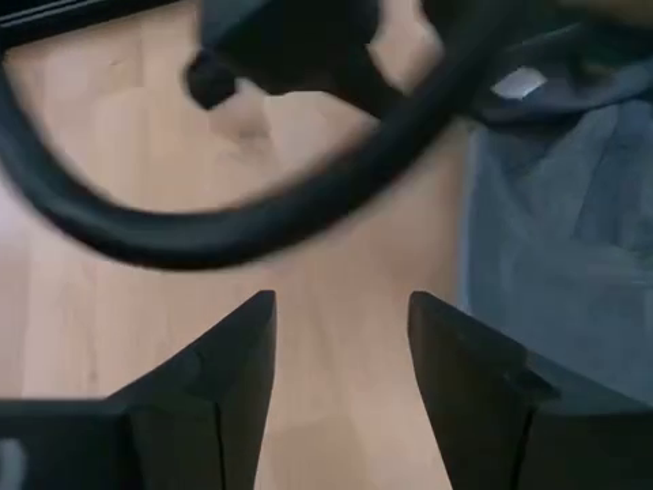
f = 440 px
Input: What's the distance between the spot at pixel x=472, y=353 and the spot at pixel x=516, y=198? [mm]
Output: 232 mm
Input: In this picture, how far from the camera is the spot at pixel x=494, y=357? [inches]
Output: 2.9 in
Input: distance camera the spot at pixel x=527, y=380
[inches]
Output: 2.6 in
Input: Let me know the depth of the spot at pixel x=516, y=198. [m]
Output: 0.283 m
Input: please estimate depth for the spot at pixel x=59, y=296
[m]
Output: 0.294 m
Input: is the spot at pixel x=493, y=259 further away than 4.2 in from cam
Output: yes
